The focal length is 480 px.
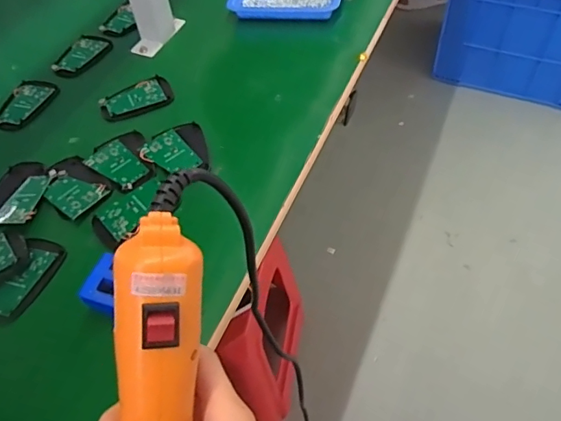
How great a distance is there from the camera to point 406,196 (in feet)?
4.756

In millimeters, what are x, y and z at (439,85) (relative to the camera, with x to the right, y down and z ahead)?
(579, -456, 1776)

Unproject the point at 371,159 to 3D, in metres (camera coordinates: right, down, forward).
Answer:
(0.284, -0.157, 1.510)

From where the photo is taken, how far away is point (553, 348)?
1.150 metres

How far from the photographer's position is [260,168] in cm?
95.7

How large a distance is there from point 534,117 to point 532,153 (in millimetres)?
174

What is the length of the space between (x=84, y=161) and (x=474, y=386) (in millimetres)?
994

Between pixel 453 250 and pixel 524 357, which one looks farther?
pixel 453 250

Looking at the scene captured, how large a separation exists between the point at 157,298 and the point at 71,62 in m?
0.665

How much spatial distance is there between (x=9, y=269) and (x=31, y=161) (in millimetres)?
160

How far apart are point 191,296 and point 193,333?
0.058 feet

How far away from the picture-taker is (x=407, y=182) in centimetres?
148.4

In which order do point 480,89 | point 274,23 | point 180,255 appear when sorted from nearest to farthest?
point 180,255 < point 274,23 < point 480,89

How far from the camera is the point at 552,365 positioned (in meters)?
1.127

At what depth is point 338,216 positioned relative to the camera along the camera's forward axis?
1385 millimetres

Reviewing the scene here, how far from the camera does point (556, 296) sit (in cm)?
121.9

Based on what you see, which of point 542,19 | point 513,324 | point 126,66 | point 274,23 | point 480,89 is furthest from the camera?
point 480,89

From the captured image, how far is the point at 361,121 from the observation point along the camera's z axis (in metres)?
1.606

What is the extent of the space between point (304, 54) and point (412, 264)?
0.681m

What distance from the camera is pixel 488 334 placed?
1198mm

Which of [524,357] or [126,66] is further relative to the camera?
[524,357]

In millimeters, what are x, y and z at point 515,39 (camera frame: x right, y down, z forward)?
(747, -543, 1548)

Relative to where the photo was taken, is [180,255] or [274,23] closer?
[180,255]
